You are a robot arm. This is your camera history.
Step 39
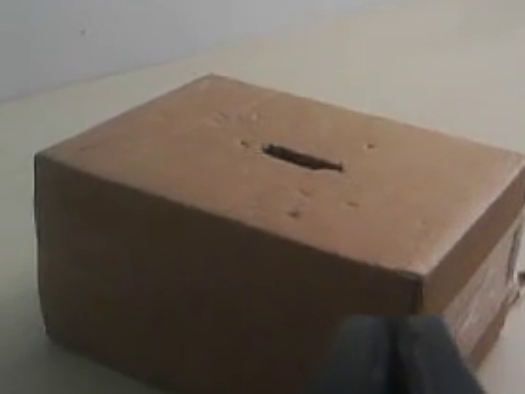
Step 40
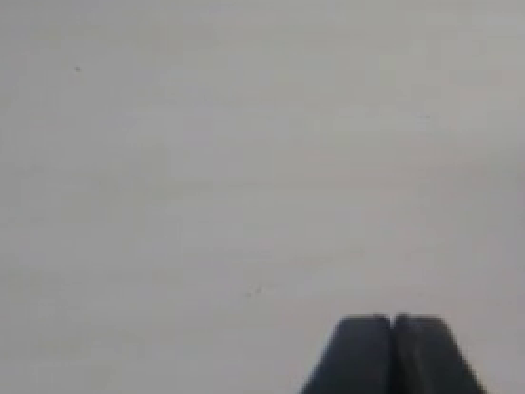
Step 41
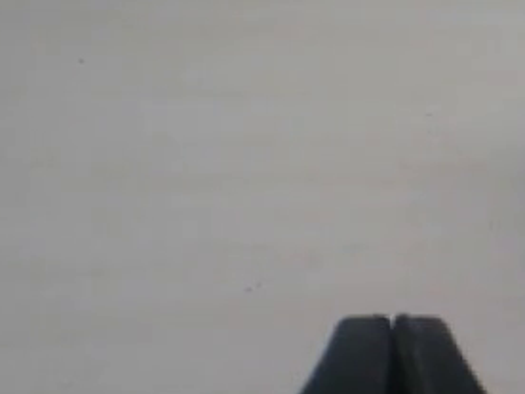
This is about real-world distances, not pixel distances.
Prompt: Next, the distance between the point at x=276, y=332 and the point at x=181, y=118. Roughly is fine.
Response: 15 cm

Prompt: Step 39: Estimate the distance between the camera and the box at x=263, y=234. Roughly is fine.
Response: 38 cm

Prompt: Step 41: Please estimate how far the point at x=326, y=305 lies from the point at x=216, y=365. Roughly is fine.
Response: 5 cm

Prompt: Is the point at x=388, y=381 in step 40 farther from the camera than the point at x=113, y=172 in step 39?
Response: no

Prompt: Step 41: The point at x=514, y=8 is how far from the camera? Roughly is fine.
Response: 57 cm

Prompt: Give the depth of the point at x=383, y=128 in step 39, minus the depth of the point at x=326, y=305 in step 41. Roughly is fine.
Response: 9 cm

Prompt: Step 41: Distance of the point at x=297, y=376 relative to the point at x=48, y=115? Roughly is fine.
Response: 21 cm

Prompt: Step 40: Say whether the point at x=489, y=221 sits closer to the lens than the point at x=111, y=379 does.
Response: no

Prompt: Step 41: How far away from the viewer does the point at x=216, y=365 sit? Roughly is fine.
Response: 35 cm

